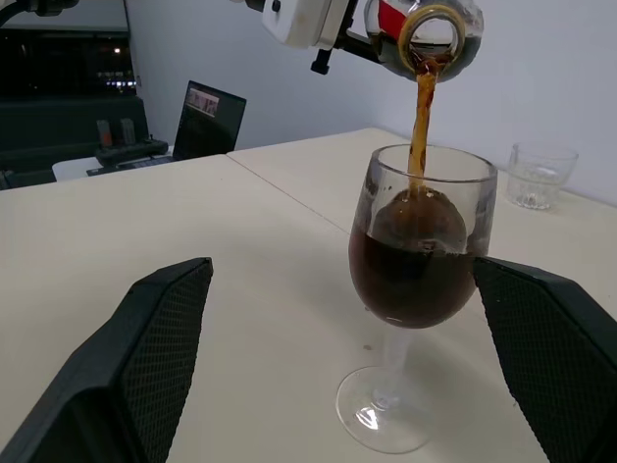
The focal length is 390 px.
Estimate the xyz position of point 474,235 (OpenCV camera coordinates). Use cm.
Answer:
(8.0, 0.2, 18.8)

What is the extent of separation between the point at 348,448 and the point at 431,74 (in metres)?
0.225

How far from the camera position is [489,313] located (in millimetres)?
96

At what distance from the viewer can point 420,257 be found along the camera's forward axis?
187 millimetres

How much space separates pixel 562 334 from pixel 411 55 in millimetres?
143

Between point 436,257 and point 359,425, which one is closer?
point 436,257

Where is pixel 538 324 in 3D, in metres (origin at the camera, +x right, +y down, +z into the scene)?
(0.045, 0.018, 0.076)

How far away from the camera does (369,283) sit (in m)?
0.207

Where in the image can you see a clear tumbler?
[539,176]

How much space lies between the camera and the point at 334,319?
0.351 metres

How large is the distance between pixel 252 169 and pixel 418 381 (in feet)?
1.598

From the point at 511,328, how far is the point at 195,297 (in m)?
0.071

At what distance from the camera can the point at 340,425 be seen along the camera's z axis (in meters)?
0.260

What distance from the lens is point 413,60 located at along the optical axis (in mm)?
174

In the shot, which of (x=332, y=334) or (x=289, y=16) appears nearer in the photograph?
(x=289, y=16)

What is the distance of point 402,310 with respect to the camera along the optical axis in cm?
20.1

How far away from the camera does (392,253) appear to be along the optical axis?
19.2cm

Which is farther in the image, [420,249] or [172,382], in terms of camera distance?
[420,249]
